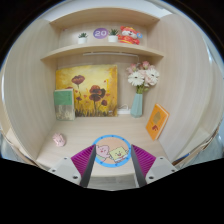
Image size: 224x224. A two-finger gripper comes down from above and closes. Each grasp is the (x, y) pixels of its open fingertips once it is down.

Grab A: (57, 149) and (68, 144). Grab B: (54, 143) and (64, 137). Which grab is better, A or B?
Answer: B

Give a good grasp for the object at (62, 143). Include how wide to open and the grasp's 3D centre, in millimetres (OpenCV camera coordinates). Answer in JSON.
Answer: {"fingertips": [[54, 143], [65, 138]], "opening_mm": 86, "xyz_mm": [-317, 177, 438]}

